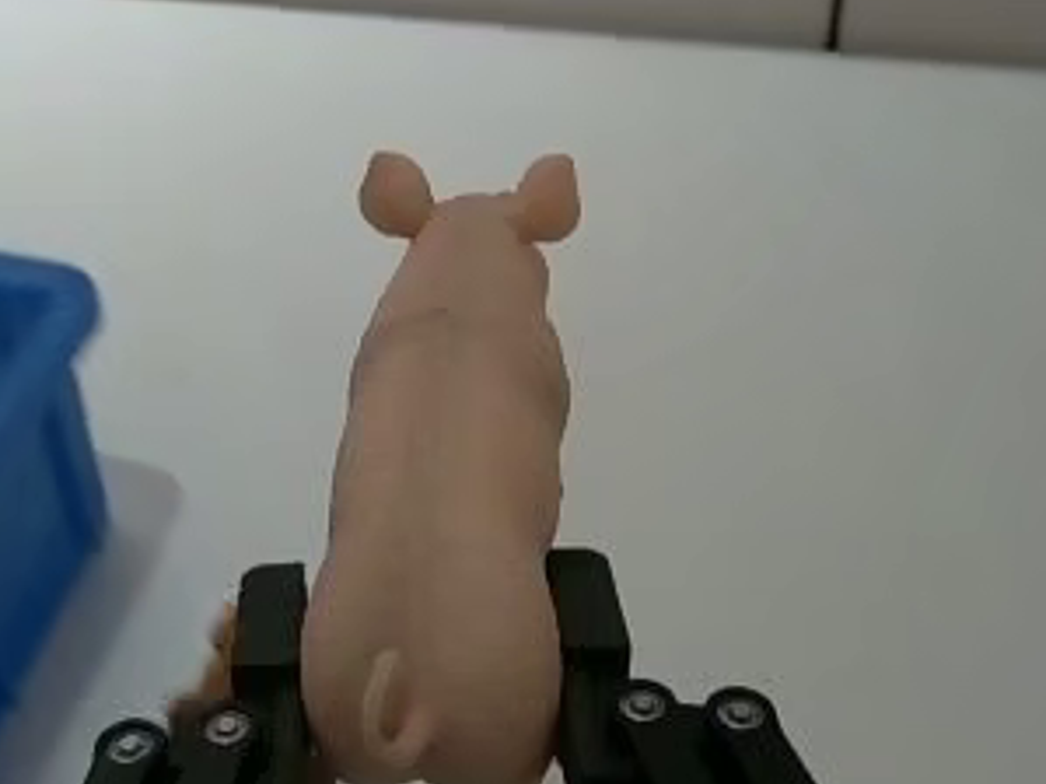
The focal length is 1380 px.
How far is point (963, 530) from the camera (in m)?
0.332
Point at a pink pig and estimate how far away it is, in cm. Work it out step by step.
Pixel: (456, 407)
Edge pixels: (329, 516), (556, 526)
Span in pixels = sqrt((556 - 329)^2 + (526 - 516)^2) = 227 px
True span: about 2.7 cm
Distance from the camera = focal length * true span / span in pixels = 1380 * 2.7 / 227 = 16.4 cm
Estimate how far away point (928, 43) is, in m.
0.506
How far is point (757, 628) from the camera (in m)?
0.315
